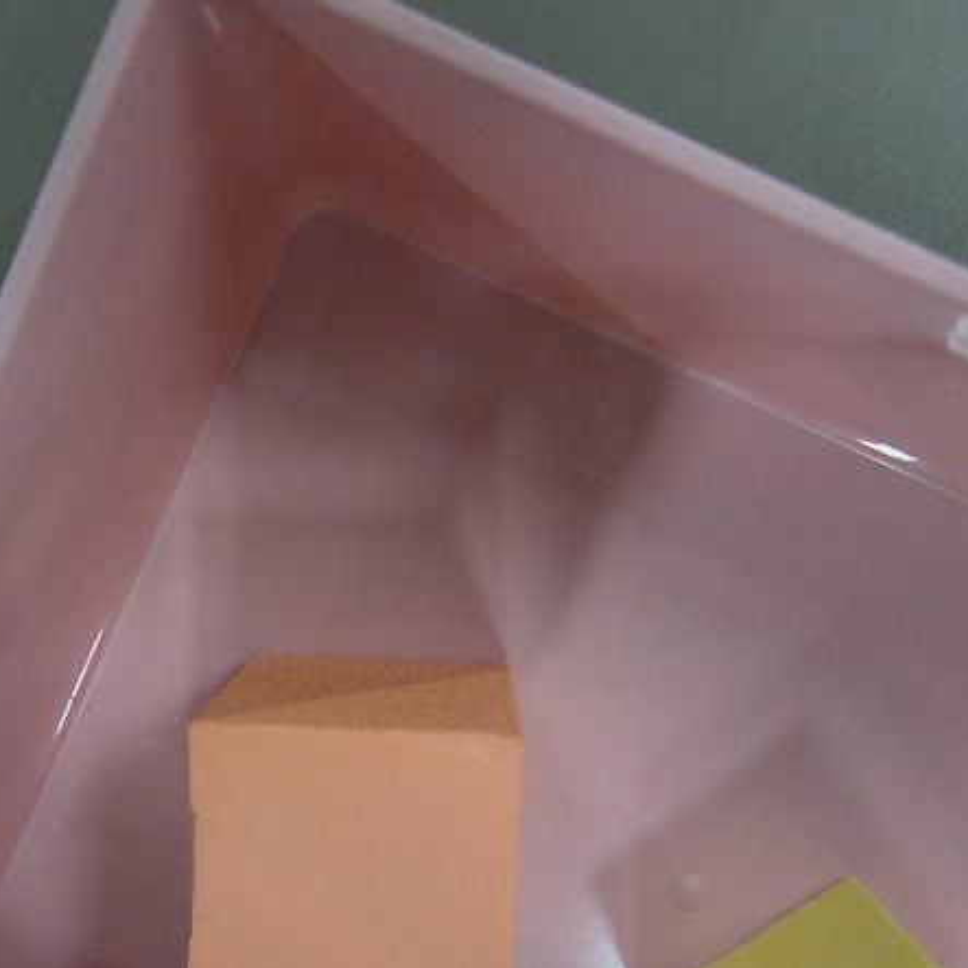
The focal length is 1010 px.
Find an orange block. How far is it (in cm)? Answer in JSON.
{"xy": [352, 781], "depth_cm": 18.4}
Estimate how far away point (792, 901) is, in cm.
24.2
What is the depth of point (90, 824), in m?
0.254
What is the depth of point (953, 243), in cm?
22.9
